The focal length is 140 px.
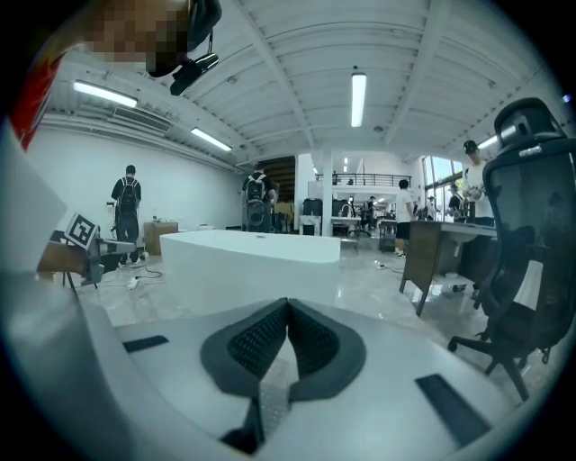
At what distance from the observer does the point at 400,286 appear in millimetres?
1180

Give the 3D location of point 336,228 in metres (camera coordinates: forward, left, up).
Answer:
(3.677, -1.295, 0.088)

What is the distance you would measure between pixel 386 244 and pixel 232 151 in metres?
5.02

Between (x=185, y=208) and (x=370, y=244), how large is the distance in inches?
209.19

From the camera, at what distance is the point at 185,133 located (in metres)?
2.50

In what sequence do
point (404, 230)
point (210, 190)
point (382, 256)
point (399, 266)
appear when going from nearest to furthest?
point (399, 266) < point (404, 230) < point (382, 256) < point (210, 190)

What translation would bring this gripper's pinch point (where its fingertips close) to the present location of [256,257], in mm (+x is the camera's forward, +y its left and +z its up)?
(444, 133, -58)

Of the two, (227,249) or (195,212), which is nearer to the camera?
(227,249)

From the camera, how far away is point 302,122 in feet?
7.79

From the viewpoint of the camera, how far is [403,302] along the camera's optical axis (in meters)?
0.98

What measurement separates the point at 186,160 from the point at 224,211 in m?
2.17

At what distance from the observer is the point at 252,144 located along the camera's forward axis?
3.52 metres

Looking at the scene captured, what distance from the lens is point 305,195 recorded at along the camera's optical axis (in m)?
4.58

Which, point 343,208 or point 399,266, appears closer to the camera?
point 399,266

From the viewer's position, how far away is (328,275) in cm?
46.4

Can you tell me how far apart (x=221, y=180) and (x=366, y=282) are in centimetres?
520.8

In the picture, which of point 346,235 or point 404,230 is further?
point 346,235

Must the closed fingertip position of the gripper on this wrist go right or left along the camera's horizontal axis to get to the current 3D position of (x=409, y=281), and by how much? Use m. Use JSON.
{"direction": "right", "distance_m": 1.558}

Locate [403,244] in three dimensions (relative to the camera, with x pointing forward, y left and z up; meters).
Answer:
(2.397, -2.429, -0.278)

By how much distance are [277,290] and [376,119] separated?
3.61 metres

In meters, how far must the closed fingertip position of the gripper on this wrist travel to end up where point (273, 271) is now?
0.44

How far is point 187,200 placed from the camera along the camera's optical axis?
3.42 meters

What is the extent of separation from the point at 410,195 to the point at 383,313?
8.448 feet

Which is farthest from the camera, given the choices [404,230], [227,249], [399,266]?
[404,230]

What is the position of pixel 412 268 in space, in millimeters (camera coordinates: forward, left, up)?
(1008, -1169, -355)

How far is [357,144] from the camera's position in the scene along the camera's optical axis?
3034 millimetres

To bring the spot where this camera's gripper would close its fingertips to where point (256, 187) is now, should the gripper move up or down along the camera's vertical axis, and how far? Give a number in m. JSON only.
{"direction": "up", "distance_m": 0.837}
